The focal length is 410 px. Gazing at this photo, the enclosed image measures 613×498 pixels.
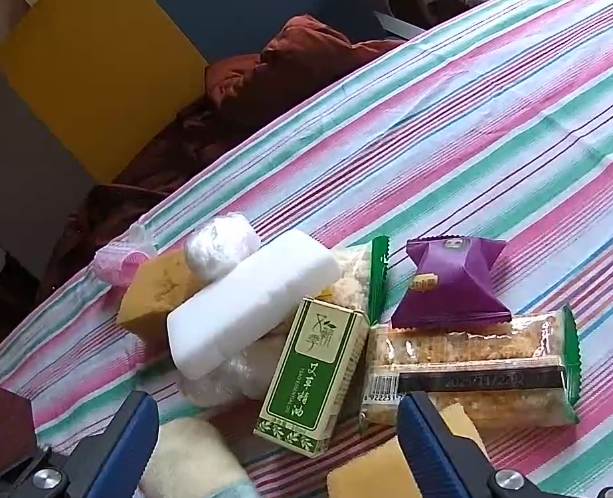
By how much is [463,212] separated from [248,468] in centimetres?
19.5

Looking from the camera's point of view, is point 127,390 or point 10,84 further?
point 10,84

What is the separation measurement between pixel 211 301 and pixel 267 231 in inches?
4.22

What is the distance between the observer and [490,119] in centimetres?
26.7

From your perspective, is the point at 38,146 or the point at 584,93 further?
the point at 38,146

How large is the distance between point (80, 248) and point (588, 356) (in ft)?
2.314

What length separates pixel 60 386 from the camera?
32.8 cm

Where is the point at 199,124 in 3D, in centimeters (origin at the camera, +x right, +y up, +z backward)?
(-18.1, 21.8, -66.7)

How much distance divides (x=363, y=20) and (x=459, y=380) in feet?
2.785

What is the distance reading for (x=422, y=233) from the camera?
242mm

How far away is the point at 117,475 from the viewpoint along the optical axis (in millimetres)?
76

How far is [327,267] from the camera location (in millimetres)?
205

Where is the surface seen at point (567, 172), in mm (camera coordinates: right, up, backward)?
(162, 50, -213)

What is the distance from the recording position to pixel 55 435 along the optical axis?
29.3 cm

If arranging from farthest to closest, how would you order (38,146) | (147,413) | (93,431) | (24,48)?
1. (38,146)
2. (24,48)
3. (93,431)
4. (147,413)

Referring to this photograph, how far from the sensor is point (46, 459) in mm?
180

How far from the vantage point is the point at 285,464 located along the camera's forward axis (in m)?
0.194

